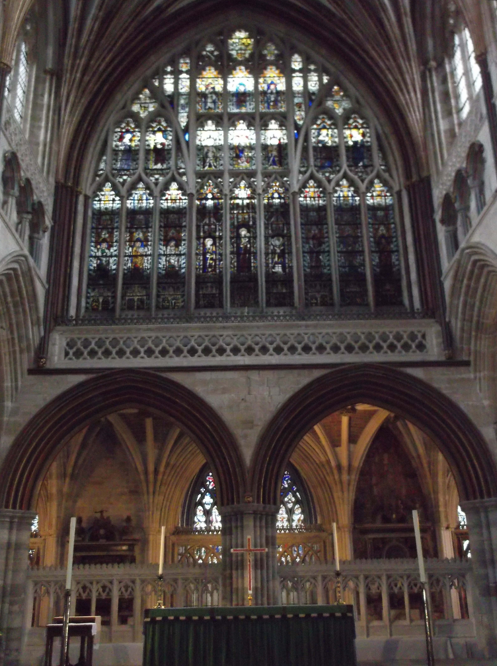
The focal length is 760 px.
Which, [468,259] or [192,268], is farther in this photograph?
[192,268]

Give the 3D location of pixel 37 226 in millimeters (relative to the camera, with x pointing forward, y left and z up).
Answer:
(15697, 4389, 2209)

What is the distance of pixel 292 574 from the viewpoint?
14.0 metres

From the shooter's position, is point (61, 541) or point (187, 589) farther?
point (61, 541)

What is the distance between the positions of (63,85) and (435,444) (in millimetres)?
11485

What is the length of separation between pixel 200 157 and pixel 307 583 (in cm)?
1020

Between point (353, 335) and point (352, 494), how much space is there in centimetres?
612

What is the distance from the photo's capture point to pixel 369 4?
59.1ft

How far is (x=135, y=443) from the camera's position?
785 inches

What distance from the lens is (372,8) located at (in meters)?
18.0

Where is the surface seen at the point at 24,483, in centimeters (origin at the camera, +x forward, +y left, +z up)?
(1420, 419, -281)

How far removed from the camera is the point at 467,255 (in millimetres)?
14329

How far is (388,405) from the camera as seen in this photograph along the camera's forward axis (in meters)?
14.9

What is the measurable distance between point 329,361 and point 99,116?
8491 millimetres

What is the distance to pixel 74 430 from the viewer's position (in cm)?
1477

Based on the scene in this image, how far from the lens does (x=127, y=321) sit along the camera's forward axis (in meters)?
15.6

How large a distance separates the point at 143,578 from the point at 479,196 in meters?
9.45

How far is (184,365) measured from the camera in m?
15.0

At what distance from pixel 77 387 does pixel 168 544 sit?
258 inches

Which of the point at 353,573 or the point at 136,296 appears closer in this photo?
the point at 353,573

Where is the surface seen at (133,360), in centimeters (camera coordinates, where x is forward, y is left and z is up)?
(1519, 231, -55)
